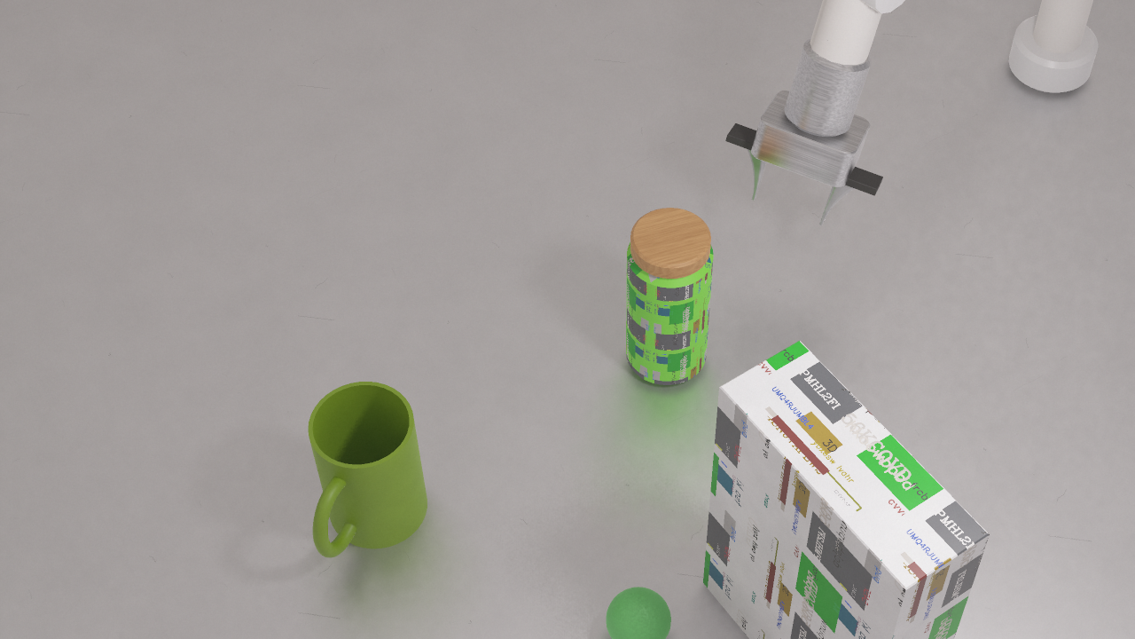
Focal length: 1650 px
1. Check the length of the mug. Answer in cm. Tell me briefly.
Around 11.9 centimeters, longest side.
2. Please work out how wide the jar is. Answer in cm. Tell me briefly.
Maybe 5.8 centimeters.
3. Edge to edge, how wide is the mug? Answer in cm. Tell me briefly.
I'd estimate 7.0 centimeters.
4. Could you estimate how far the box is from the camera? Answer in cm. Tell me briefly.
90.0 centimeters.
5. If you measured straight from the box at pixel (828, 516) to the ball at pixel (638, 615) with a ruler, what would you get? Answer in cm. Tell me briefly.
About 20.6 centimeters, straight-line.
